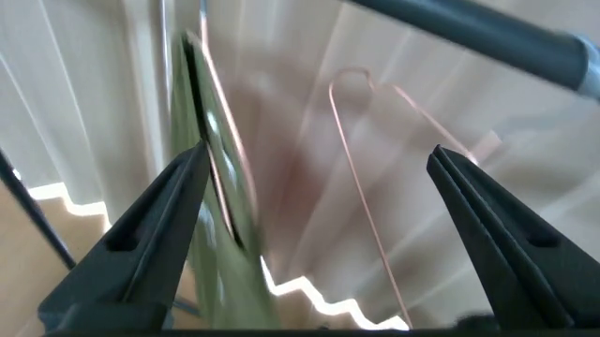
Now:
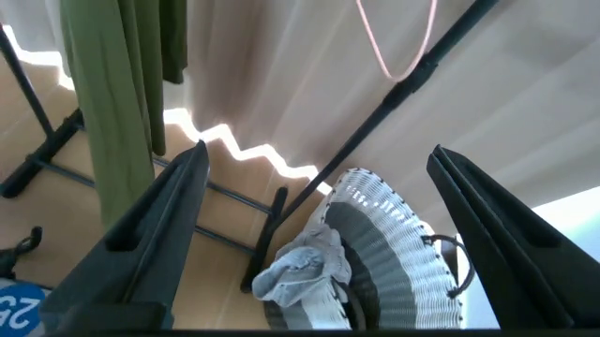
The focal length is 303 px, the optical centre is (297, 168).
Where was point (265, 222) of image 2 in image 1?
out of view
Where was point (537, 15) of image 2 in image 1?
[589, 196]
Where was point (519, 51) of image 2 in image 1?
[574, 221]
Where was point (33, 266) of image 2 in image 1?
out of view
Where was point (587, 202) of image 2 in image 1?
out of view
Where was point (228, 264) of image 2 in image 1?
out of view
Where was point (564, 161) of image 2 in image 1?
out of view
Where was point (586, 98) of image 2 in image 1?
out of view
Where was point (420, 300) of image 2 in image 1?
out of view
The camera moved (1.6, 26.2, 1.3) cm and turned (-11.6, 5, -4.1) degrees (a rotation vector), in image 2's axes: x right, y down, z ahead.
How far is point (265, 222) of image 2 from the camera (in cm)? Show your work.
Match in image 1: out of view, so can't triangulate
Depth ≈ 103.2 cm
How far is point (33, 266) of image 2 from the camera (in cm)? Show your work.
Match in image 1: out of view, so can't triangulate
Depth ≈ 75.6 cm
